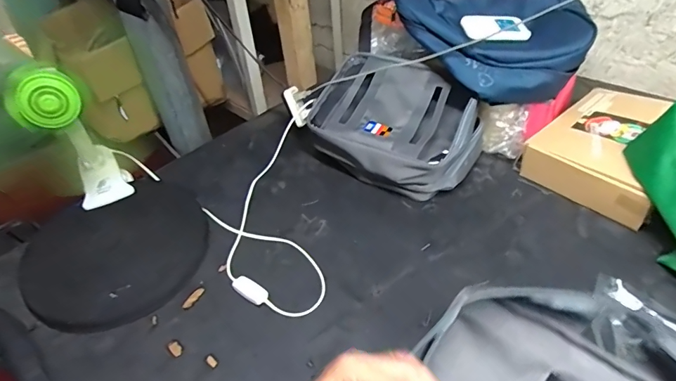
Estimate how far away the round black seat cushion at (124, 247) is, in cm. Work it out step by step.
Edge pixels: (21, 293), (208, 224)
True size ≈ 32.5 cm
Apparent size = √((208 - 21)² + (293 - 224)²) = 199 px
Focal length ≈ 420 px
Distance from the camera = focal length · true size / apparent size = 420 · 32.5 / 199 = 68.6 cm
